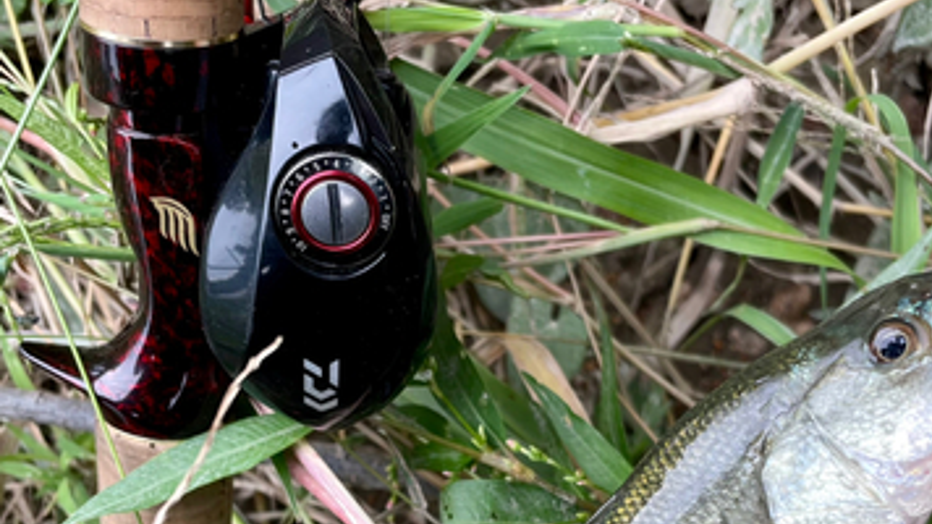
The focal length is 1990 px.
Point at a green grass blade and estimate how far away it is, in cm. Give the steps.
Pixel: (613, 179)
Endpoints: (399, 74), (839, 268)
Apparent size = √((839 - 399)² + (268 - 74)²) = 481 px
True size ≈ 9.3 cm
Distance = focal length × true size / apparent size = 1990 × 9.3 / 481 = 38.5 cm
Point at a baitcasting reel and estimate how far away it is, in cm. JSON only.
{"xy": [328, 203], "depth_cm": 31.6}
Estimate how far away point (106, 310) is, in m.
0.445
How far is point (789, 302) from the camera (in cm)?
48.0
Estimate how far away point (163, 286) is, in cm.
33.5
